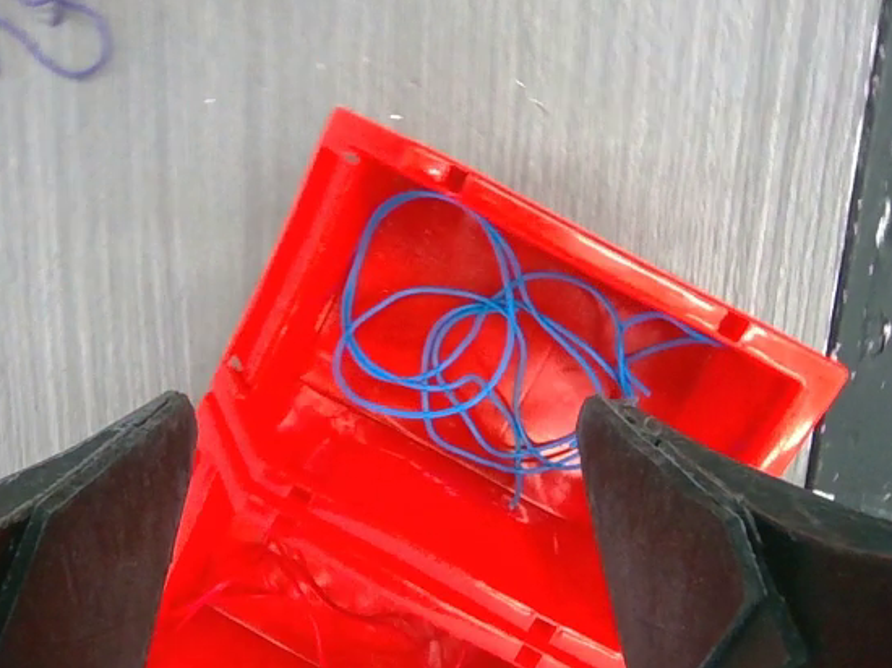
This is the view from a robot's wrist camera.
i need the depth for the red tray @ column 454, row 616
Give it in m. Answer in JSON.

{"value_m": 0.222}

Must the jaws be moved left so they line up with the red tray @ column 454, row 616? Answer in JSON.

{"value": false}

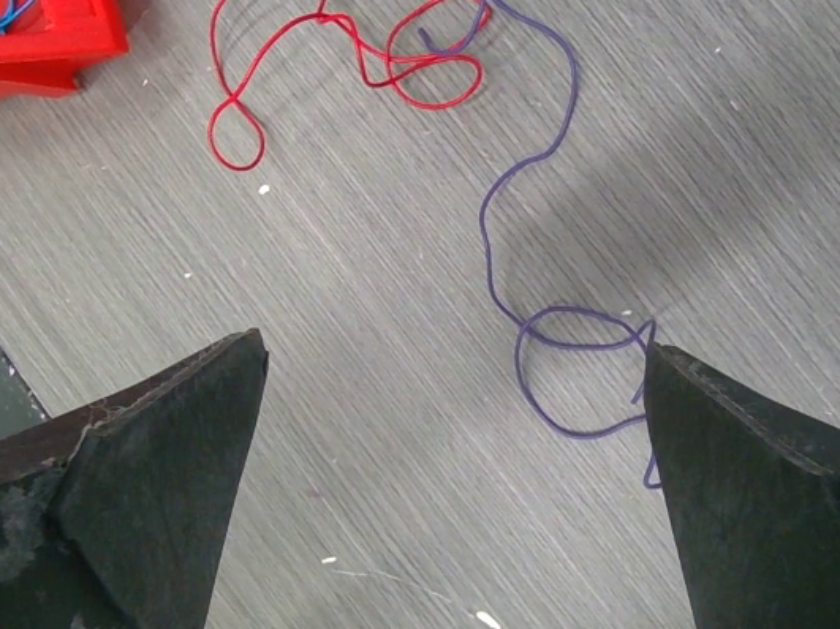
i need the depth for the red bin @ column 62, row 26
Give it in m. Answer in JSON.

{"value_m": 0.285}

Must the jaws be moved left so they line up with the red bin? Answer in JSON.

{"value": true}

